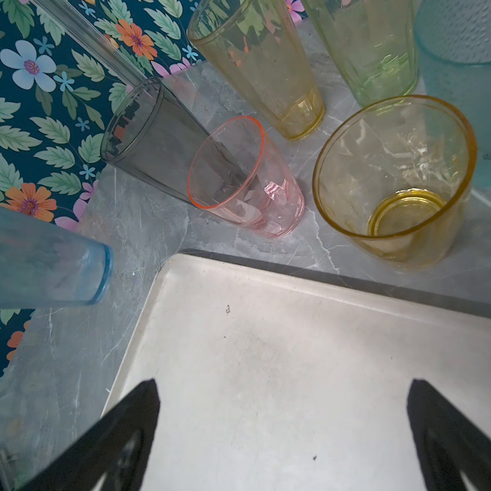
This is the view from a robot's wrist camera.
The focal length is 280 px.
How much must you move, and which ways, to put your fingers on the tall pale blue translucent tumbler at (490, 75)? A rough figure will do. Answer in a sentence.
Answer:
From the current fingertip position, the tall pale blue translucent tumbler at (490, 75) is reached by moving 9 cm right, 9 cm up and 7 cm forward.
How far is the tray at (282, 362) in front of your fingers, counting only the gripper's forward direction? A rough figure will do. Answer in a sentence.
Answer:
Only counting the approach direction, the tray at (282, 362) is forward of the fingertip plane by 10 cm.
